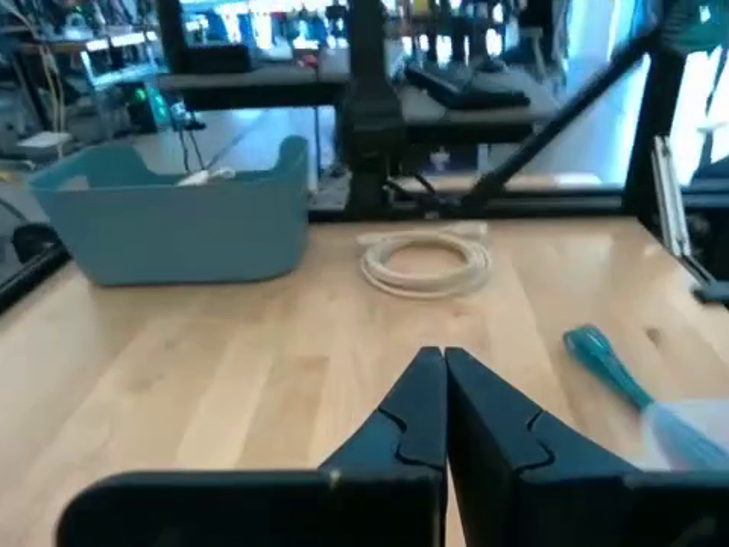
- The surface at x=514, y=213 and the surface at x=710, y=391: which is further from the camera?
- the surface at x=514, y=213
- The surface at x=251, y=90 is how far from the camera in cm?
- 99.8cm
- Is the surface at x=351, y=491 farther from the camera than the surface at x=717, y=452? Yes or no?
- no
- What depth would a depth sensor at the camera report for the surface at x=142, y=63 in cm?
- 505.2cm
